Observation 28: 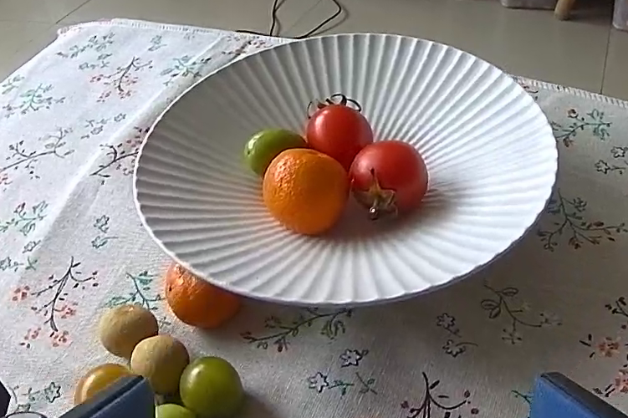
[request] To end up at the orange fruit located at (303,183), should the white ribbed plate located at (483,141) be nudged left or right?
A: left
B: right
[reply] A
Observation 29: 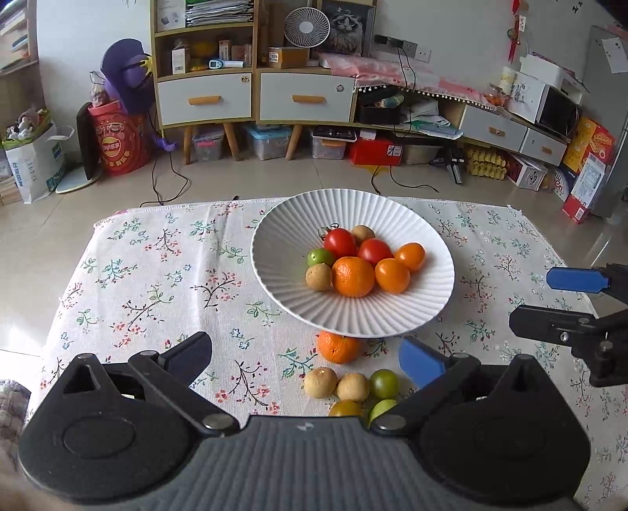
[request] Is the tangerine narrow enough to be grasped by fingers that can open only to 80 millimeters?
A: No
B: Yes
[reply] B
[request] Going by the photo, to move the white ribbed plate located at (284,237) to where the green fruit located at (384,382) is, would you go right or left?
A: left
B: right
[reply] B
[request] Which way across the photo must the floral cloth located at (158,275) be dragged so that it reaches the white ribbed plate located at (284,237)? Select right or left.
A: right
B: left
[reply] A
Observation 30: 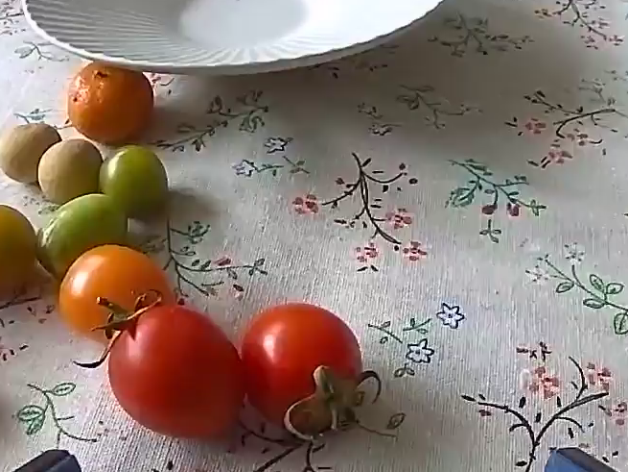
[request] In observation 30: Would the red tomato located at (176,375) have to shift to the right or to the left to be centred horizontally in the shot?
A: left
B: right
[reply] B
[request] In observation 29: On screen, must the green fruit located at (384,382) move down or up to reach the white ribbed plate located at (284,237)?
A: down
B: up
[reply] B
